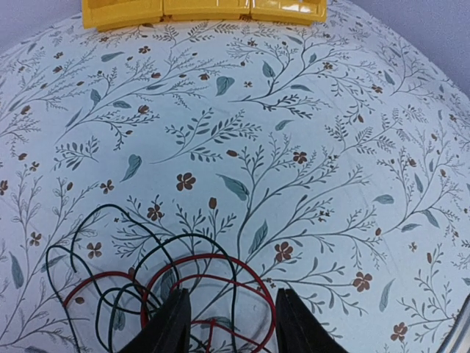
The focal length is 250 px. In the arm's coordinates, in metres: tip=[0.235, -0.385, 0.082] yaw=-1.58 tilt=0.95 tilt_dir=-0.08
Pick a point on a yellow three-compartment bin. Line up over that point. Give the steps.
Yellow three-compartment bin: pixel (105, 15)
Where the gripper would land: (222, 299)
Gap right in the picture ≈ -0.174 m
Gap up in the picture ≈ 0.321 m
Picture right, in the arm's axes = (cos(yaw), sin(yaw)) = (cos(-1.58), sin(-1.58)) = (-0.009, -1.000)
Picture up, in the arm's axes = (-sin(yaw), cos(yaw)) = (1.000, -0.009)
Move = gap right · picture right + gap up · picture up = -0.174 · (-0.009, -1.000) + 0.321 · (1.000, -0.009) = (0.323, 0.171) m
New position = tip + move = (0.235, -0.385) + (0.323, 0.171) = (0.558, -0.214) m
Distance to move = √(0.323² + 0.171²) = 0.365 m
Lined up already (within 0.02 m)? 0.365 ≥ 0.02, so no
